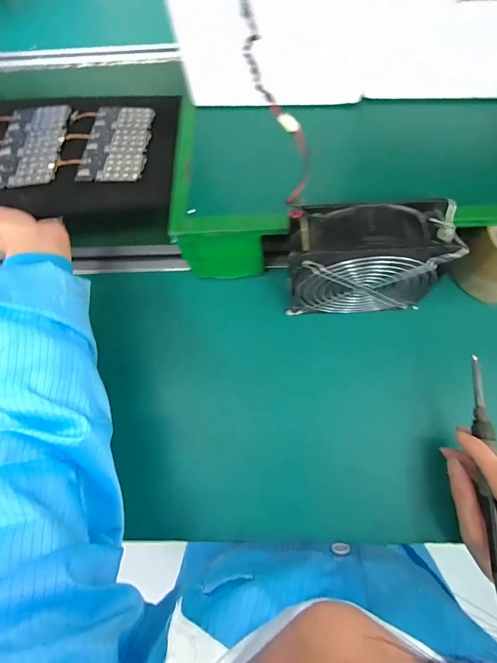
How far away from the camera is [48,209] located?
44.9 cm

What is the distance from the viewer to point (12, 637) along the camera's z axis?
0.215m

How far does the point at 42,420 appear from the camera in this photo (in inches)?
11.82

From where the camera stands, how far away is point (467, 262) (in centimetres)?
39.2

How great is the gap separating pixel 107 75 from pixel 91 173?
0.357m

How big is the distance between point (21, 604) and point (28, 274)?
0.254 m

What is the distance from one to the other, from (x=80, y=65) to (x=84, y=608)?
797 mm

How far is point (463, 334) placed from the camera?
45.5cm

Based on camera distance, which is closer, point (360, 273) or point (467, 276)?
point (360, 273)

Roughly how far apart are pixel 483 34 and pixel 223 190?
1.123ft

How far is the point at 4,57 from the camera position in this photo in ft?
2.112

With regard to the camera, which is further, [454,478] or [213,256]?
[213,256]

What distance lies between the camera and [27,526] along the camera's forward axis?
25.0cm

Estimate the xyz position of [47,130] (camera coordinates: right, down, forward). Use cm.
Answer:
(-27.8, -28.4, 48.3)

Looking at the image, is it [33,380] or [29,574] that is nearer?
[29,574]

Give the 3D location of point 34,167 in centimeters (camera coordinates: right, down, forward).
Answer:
(-27.1, -21.3, 44.8)

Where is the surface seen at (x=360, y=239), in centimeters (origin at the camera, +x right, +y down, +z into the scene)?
(10.1, -8.5, 30.8)

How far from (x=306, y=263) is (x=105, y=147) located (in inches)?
13.56

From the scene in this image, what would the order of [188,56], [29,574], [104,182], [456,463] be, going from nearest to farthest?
[29,574], [456,463], [188,56], [104,182]

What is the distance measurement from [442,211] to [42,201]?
462 mm

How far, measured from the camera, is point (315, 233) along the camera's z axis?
320 mm

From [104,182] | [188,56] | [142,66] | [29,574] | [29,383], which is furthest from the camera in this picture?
[142,66]

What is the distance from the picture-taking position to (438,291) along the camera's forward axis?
0.454 meters
